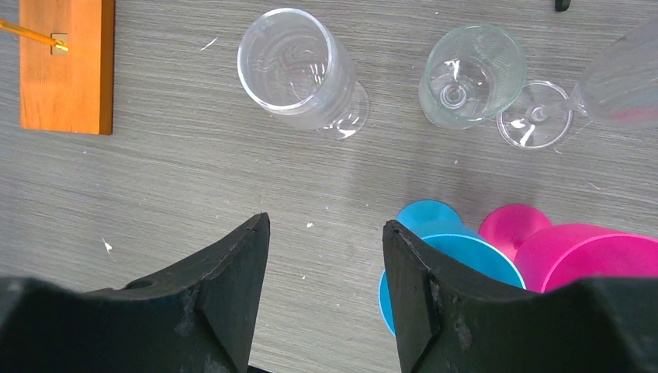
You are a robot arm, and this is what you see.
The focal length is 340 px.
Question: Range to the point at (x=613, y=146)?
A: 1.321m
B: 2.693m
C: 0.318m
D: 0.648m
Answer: C

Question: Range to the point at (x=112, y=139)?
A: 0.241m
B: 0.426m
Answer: B

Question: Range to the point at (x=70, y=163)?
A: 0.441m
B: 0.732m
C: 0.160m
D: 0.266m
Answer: A

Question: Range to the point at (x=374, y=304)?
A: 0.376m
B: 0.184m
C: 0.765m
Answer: A

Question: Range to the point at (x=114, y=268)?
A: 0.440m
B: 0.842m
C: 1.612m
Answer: A

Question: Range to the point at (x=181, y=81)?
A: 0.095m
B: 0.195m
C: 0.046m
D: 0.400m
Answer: D

